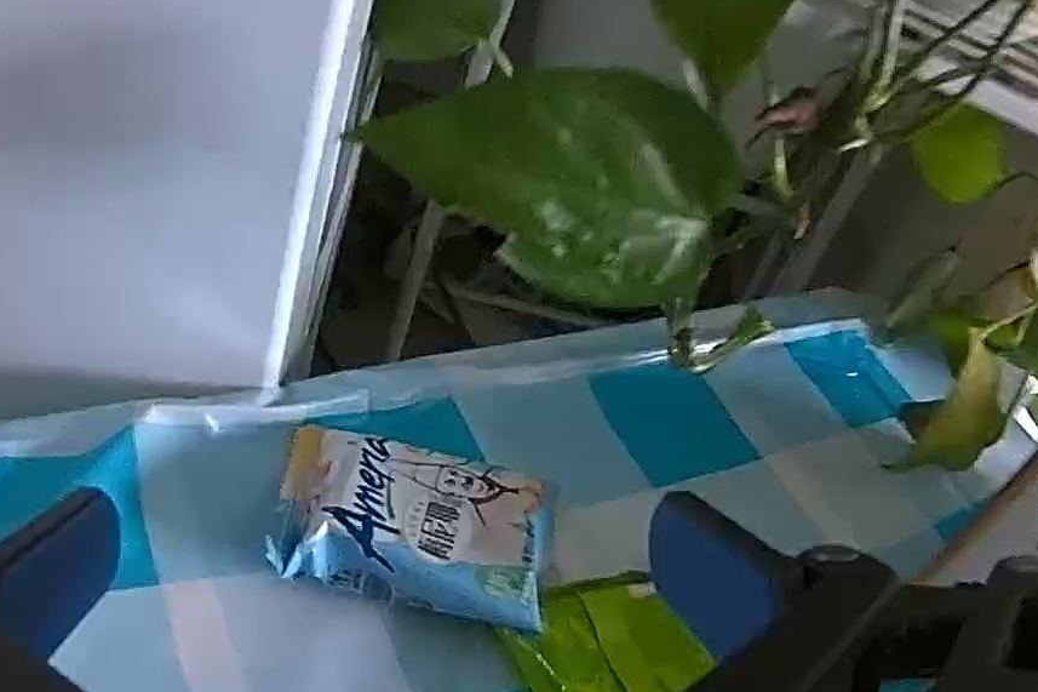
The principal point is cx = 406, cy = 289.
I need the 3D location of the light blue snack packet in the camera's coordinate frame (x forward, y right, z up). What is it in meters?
[0.232, 0.008, -0.068]

